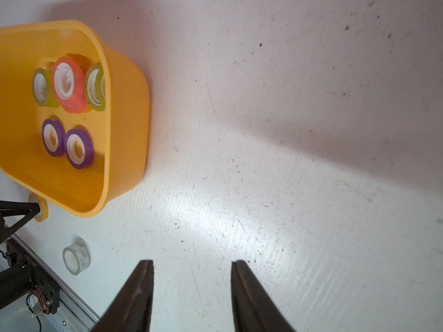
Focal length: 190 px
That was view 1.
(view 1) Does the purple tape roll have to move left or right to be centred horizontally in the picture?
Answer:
right
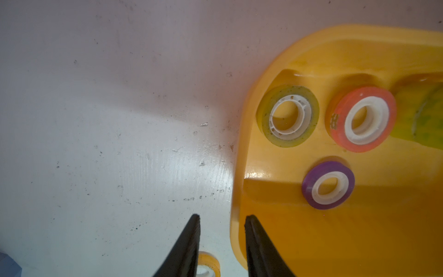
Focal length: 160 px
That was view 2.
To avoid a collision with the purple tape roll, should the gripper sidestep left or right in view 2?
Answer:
left
